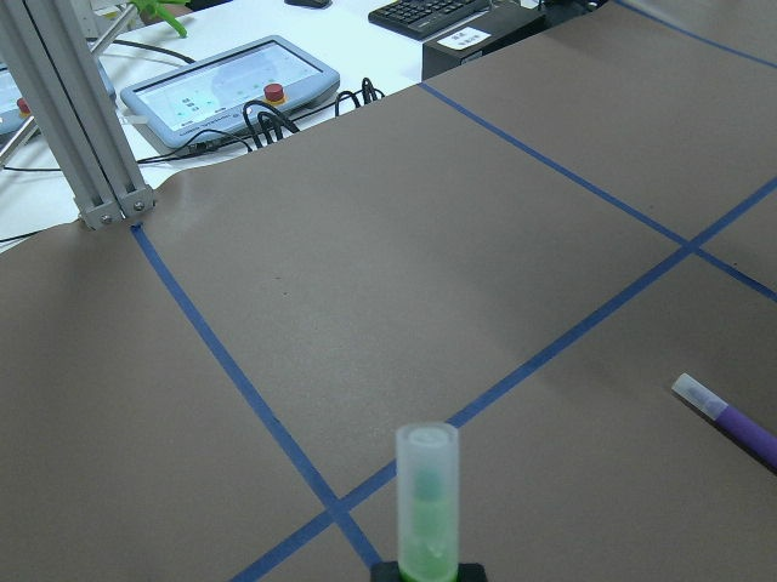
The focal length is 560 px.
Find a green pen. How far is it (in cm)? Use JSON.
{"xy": [427, 448], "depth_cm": 14.6}
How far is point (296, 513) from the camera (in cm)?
36.6
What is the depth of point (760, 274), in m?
0.498
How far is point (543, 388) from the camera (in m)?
0.424
